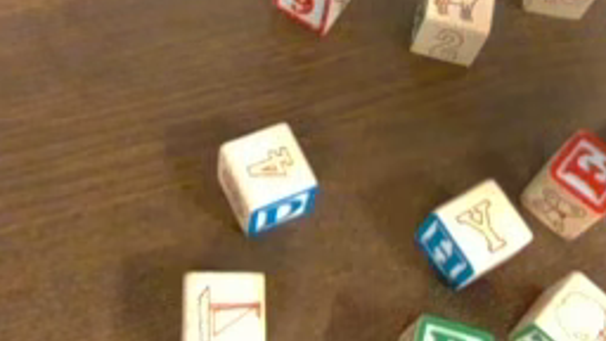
Q1. Does the point at [185, 157] fall at a range of less than 72 centimetres from the camera?
A1. Yes

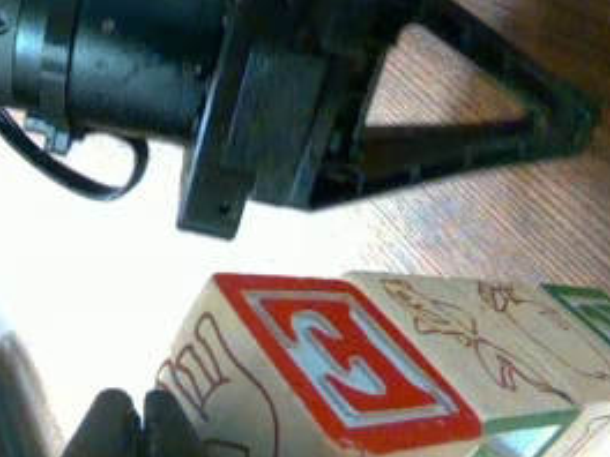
Q2. Does the point at [5, 354] fall at a range of less than 80 centimetres from the camera?
A2. Yes

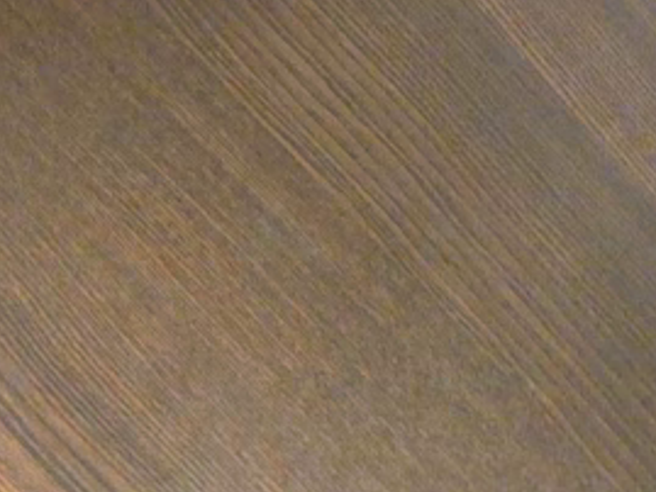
Q3. Does the point at [398, 261] fall at a range of less than 21 centimetres from the camera?
A3. No

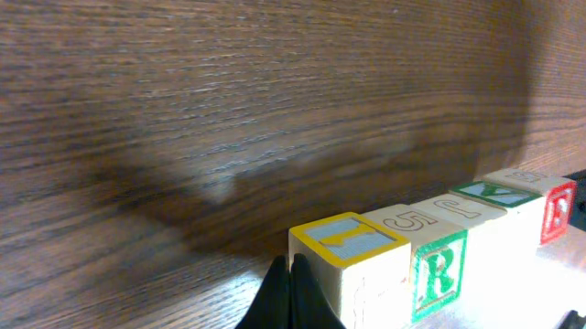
Q4. Does the point at [356, 64] fall at a range of less than 20 centimetres from the camera?
A4. Yes

